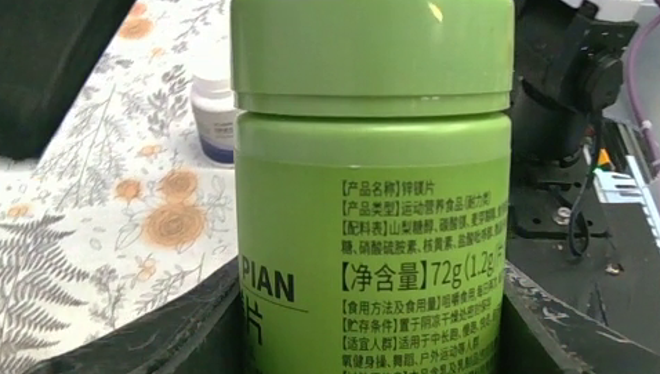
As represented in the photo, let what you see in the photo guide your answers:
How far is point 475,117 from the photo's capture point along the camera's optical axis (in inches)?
3.53

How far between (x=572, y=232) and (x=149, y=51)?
0.44 m

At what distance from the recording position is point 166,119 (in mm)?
542

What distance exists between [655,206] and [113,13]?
467 millimetres

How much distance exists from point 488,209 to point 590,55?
340 mm

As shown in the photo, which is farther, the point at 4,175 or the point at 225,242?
the point at 4,175

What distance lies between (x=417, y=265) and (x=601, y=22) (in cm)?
34.6

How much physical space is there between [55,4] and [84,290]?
0.36 m

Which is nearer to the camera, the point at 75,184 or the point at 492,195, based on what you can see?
the point at 492,195

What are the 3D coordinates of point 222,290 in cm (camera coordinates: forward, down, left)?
(11.2, 1.9, 2.0)

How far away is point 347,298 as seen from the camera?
0.09 metres

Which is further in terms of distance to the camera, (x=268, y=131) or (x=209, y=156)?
(x=209, y=156)

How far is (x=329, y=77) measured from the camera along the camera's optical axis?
0.08 meters

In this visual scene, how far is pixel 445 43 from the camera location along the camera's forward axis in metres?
0.08

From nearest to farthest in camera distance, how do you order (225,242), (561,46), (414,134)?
(414,134)
(561,46)
(225,242)

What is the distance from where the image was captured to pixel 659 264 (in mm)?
417

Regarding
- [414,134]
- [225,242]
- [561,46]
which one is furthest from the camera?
[225,242]

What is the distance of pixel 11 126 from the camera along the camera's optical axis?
0.10m

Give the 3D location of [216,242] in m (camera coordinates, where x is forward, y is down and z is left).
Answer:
(0.447, 0.041, 0.083)

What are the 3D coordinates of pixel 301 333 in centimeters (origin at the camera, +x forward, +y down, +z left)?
(9.4, 2.3, 0.4)

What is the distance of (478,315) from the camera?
0.10 metres

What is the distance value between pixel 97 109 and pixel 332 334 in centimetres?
51.2

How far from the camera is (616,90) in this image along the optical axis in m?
0.41
